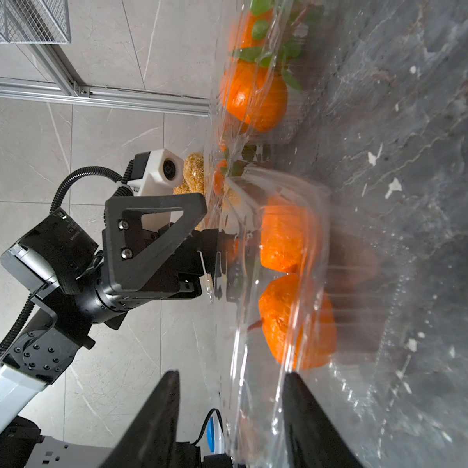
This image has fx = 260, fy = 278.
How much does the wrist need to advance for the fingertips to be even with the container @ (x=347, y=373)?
54mm
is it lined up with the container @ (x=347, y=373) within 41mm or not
no
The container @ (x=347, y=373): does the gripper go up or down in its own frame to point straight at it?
down
